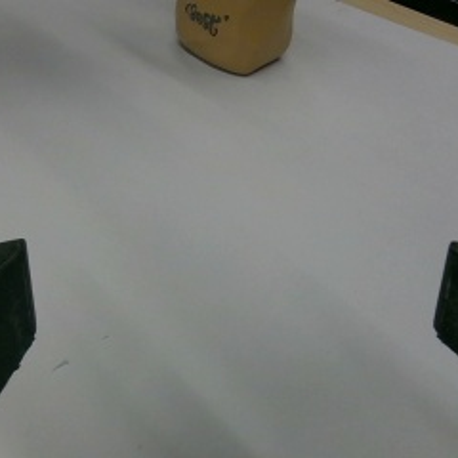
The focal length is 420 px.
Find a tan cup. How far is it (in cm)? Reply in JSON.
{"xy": [233, 33], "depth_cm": 26.6}
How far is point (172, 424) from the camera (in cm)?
14.3
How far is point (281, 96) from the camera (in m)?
0.277
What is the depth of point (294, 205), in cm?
21.2
